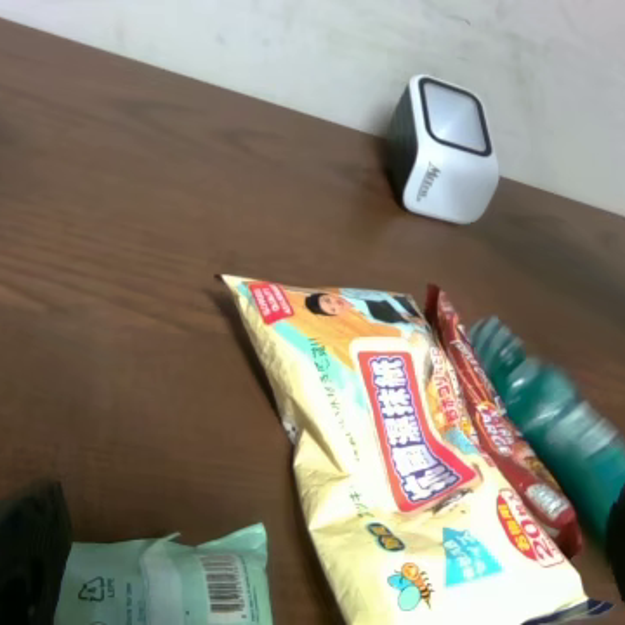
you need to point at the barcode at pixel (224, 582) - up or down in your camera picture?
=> down
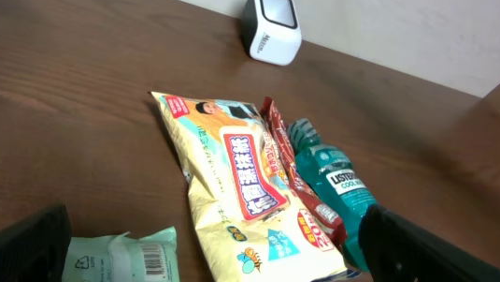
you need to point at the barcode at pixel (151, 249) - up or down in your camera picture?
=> down
